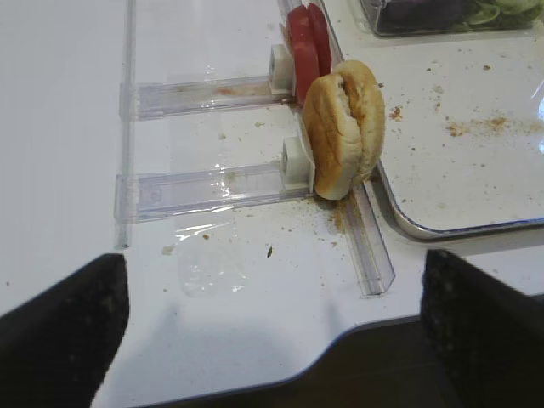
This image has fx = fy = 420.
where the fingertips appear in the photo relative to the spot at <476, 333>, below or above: Above
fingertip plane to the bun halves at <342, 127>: 15.1 cm
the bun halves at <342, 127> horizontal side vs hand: Right
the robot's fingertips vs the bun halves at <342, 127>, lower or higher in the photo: Lower
